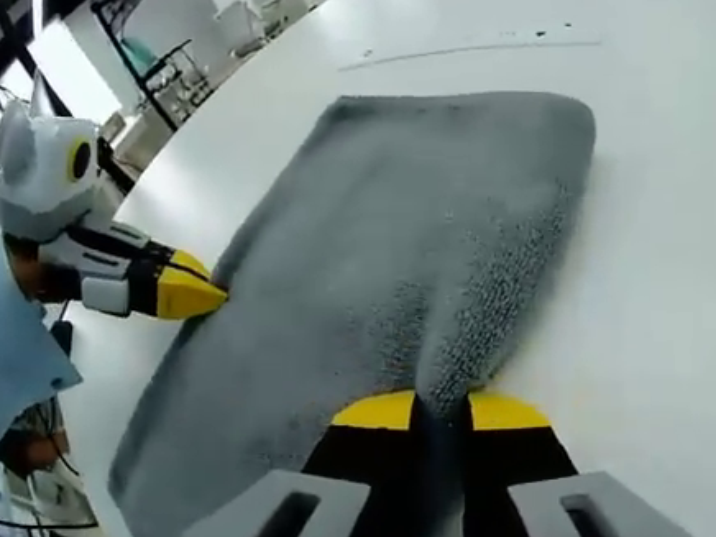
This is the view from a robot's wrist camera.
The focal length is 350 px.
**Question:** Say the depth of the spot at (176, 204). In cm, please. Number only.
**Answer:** 36.8

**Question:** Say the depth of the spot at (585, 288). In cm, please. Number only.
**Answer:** 11.5

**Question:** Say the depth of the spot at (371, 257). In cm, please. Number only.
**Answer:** 15.3

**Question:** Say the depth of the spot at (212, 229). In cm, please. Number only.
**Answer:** 28.1

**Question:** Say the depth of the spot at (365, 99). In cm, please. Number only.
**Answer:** 22.0

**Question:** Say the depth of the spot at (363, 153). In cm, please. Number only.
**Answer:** 19.8

